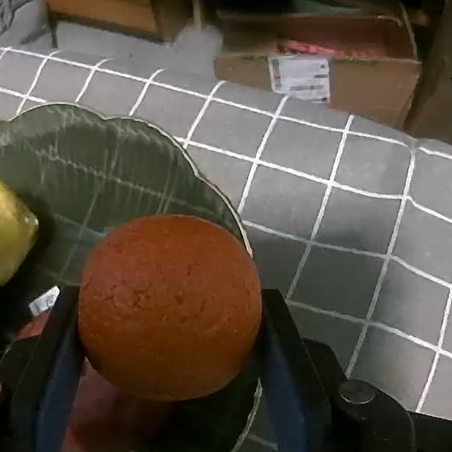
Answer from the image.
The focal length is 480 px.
For grasp planning: is the width of the orange at x=169, y=301 less than 20 mm? Format: JSON
Answer:
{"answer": false}
In this wrist photo, which way must the green plate at x=88, y=173 be shifted sideways to sit at the horizontal centre? Format: JSON
Answer:
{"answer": "right"}
Relative to the green plate at x=88, y=173, is the orange at x=169, y=301 on the left or the right in the image? Format: JSON
Answer:
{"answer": "right"}
Horizontal position check: is the orange at x=169, y=301 right or left of the cardboard box at x=361, y=61 in the image? Format: JSON
Answer:
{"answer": "left"}
Toward the green plate at x=88, y=173 in the image: is the cardboard box at x=361, y=61 moved up or down? Format: JSON
Answer:
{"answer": "down"}
